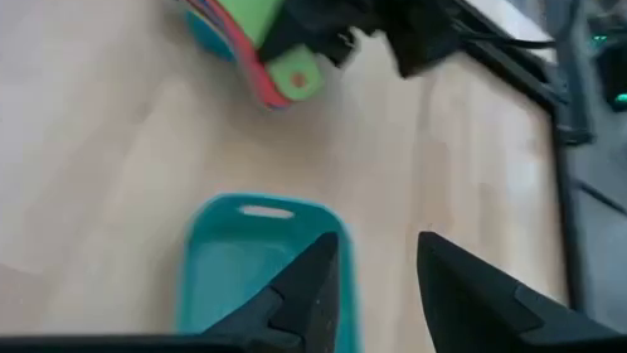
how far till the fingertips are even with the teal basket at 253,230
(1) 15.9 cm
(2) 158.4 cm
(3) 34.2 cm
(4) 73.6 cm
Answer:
1
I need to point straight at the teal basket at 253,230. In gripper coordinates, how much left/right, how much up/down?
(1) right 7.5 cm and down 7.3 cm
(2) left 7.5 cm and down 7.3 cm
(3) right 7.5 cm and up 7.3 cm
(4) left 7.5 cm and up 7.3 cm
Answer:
2
